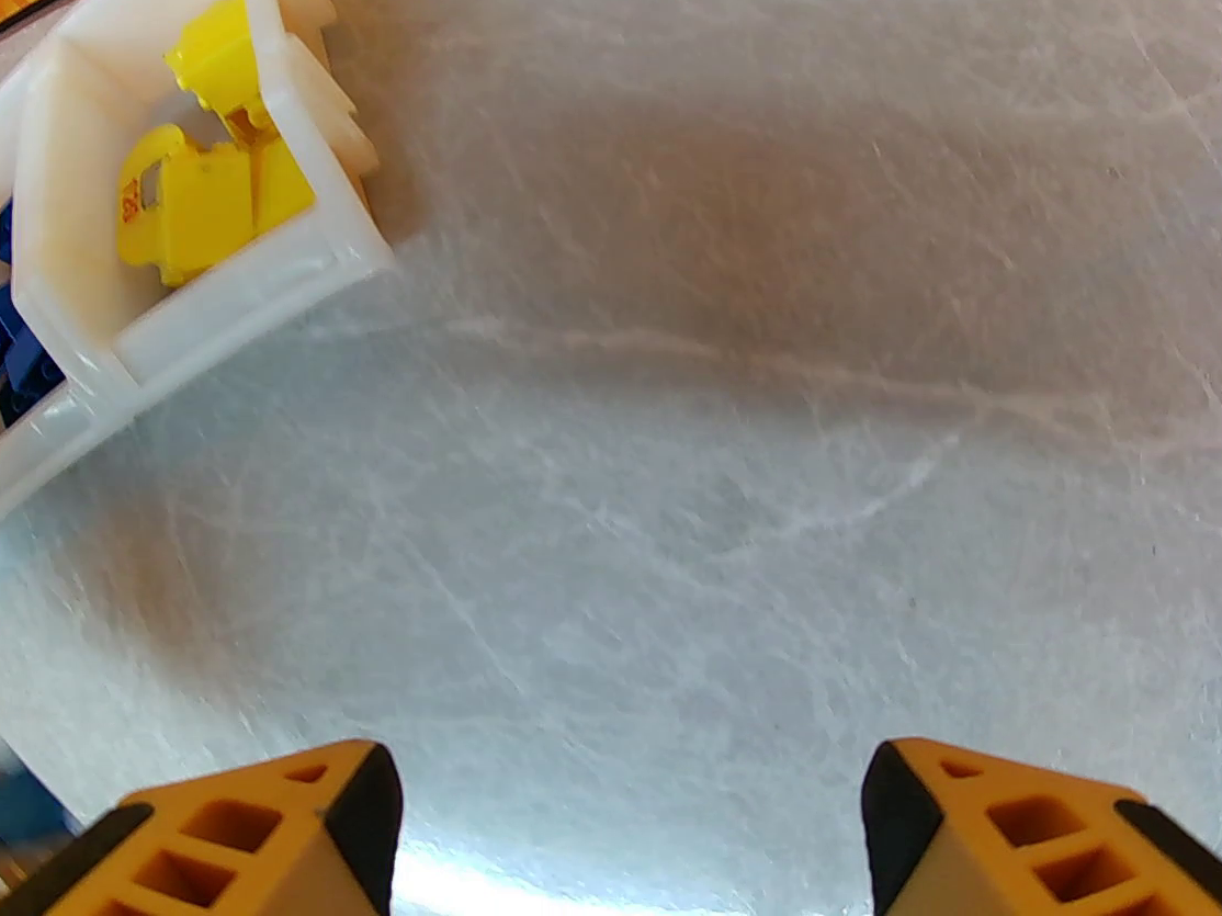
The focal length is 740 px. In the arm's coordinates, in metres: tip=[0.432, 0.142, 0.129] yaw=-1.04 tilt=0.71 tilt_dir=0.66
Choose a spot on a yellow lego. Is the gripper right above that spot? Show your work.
Yellow lego: pixel (214, 56)
Where the gripper would land: (670, 651)
Offset right in the image ≈ -0.156 m
Offset up in the image ≈ 0.200 m
Image right, in the arm's axes = (cos(yaw), sin(yaw)) = (cos(-1.04), sin(-1.04)) = (0.506, -0.862)
Image up, in the arm's axes = (-sin(yaw), cos(yaw)) = (0.862, 0.506)
Move = offset right × image right + offset up × image up = -0.156 × (0.506, -0.862) + 0.200 × (0.862, 0.506) = (0.093, 0.236) m
Goal = tip + move = (0.432, 0.142) + (0.093, 0.236) = (0.525, 0.378) m
Length of the move = √(0.093² + 0.236²) = 0.254 m
Lined up (within 0.02 m)? 0.254 ≥ 0.02, so no
